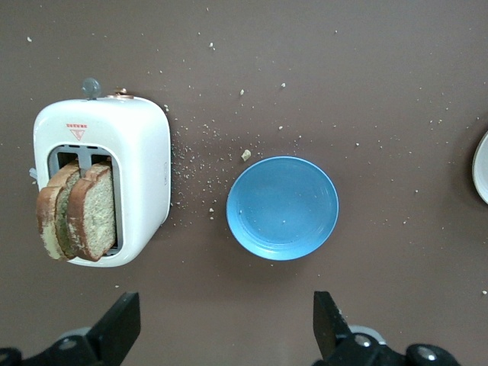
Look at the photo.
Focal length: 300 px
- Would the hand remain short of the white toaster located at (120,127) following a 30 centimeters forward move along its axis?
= no
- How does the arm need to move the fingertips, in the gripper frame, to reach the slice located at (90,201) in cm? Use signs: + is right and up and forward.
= -16.2, 3.1, 16.2
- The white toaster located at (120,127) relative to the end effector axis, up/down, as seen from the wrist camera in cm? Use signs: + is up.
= 11.4
